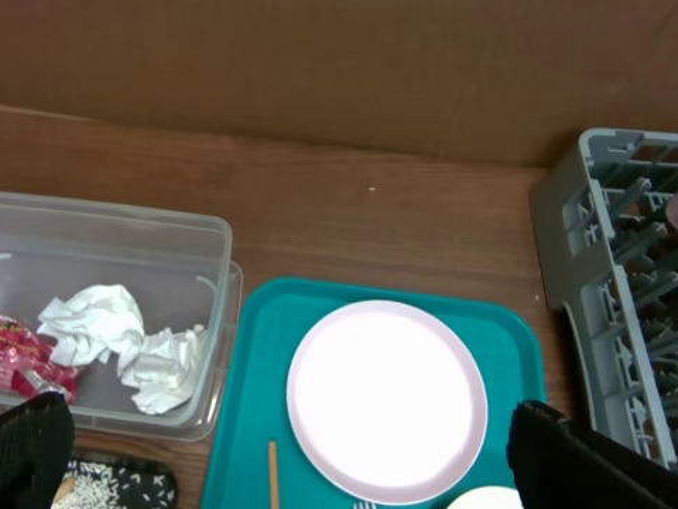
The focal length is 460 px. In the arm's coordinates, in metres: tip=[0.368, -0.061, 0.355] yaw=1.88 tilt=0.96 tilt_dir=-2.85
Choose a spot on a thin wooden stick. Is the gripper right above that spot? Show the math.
Thin wooden stick: pixel (273, 446)
Where the gripper would land: (278, 488)
Offset right in the image ≈ -0.006 m
Offset up in the image ≈ 0.035 m
Image right, in the arm's axes = (cos(yaw), sin(yaw)) = (cos(1.88), sin(1.88)) = (-0.304, 0.953)
Image up, in the arm's axes = (-sin(yaw), cos(yaw)) = (-0.953, -0.304)
Move = offset right * image right + offset up * image up = -0.006 * (-0.304, 0.953) + 0.035 * (-0.953, -0.304) = (-0.032, -0.016) m
New position = tip + move = (0.368, -0.061) + (-0.032, -0.016) = (0.336, -0.077) m
Distance to move = sqrt((-0.032)^2 + (-0.016)^2) = 0.036 m
Lined up (within 0.02 m)? 0.036 >= 0.02, so no
